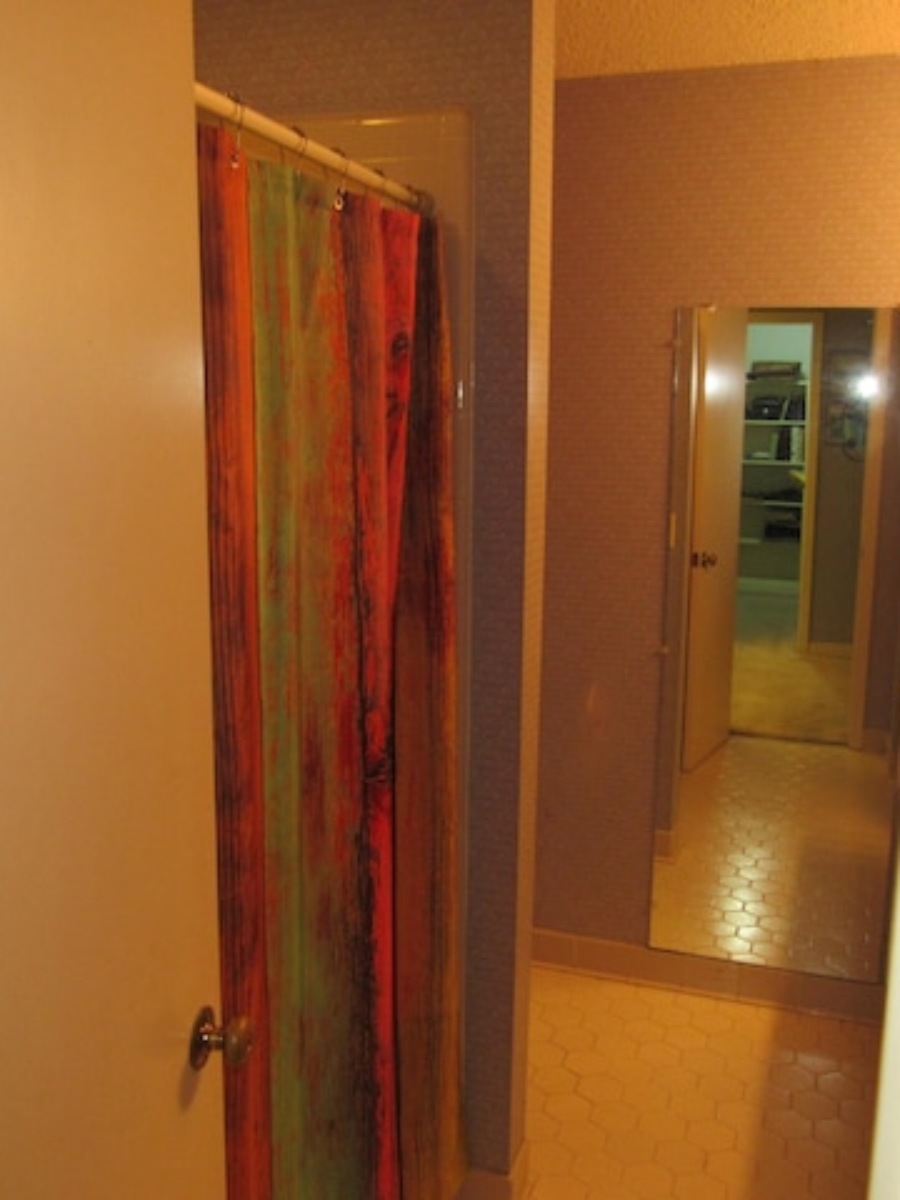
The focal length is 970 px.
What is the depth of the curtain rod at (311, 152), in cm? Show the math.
Edges: (193, 92), (421, 206)
Actual size ≈ 35.3 cm
Size in pixels = √((421 − 193)² + (206 − 92)²) = 255 px
Depth = focal length × actual size ÷ size in pixels = 970 × 35.3 ÷ 255 = 134.3 cm
